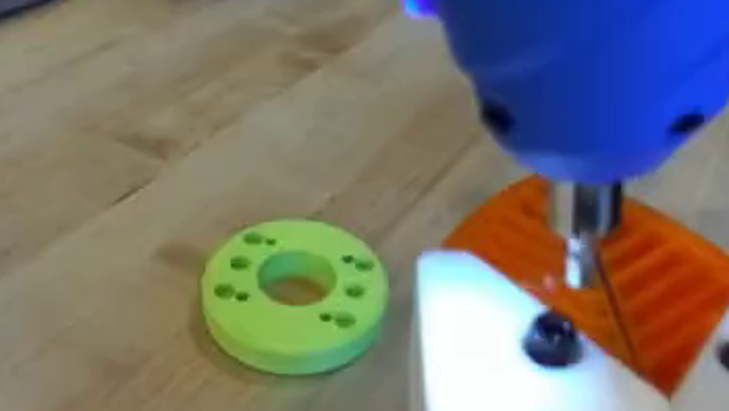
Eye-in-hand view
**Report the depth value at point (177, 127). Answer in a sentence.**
The picture puts point (177, 127) at a depth of 48.9 centimeters.

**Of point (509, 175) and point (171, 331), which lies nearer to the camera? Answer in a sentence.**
Between point (509, 175) and point (171, 331), the one more in the foreground is point (171, 331).

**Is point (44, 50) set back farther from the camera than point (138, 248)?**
Yes

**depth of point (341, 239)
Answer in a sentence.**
The depth of point (341, 239) is 39.3 centimeters.

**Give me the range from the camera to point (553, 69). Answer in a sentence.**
Measured from the camera, point (553, 69) is 9.4 centimeters away.

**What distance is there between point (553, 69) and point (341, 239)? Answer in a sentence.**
A straight line from point (553, 69) to point (341, 239) would be 30.3 centimeters long.

